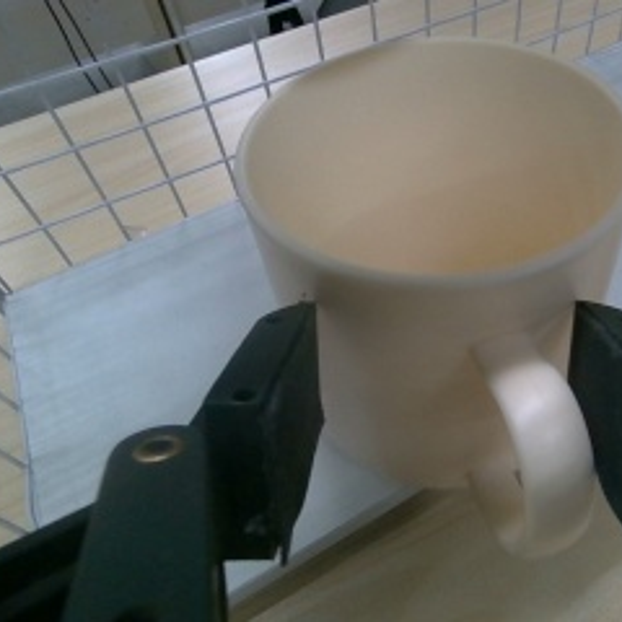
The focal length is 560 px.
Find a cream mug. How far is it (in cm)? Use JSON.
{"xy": [434, 291], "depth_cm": 8.8}
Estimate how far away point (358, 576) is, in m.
0.164
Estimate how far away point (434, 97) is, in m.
0.167
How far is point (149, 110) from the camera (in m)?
0.328
